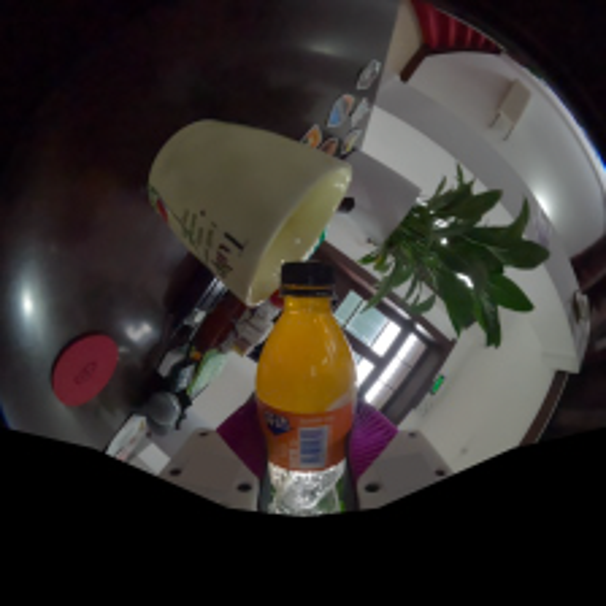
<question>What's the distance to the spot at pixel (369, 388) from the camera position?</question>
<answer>362.5 cm</answer>
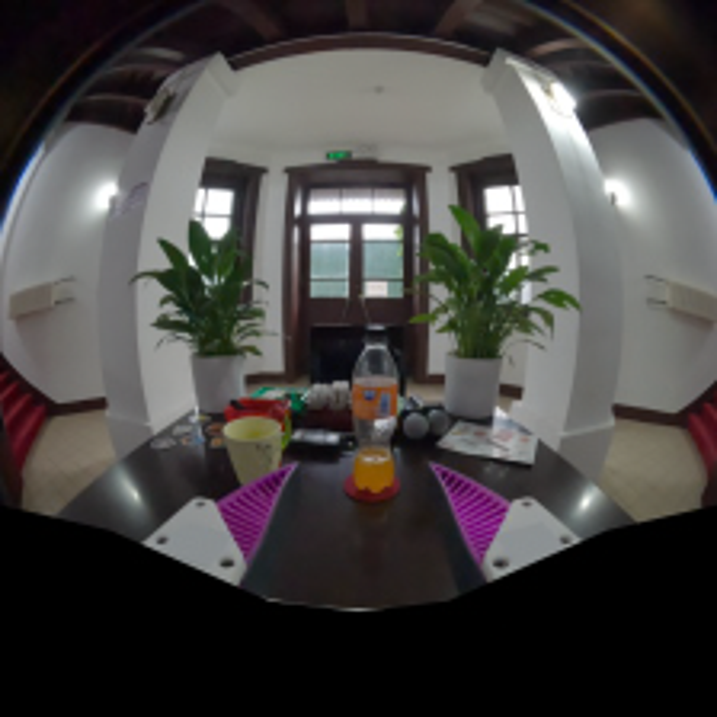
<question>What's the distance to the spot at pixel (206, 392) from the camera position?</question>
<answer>66.6 cm</answer>
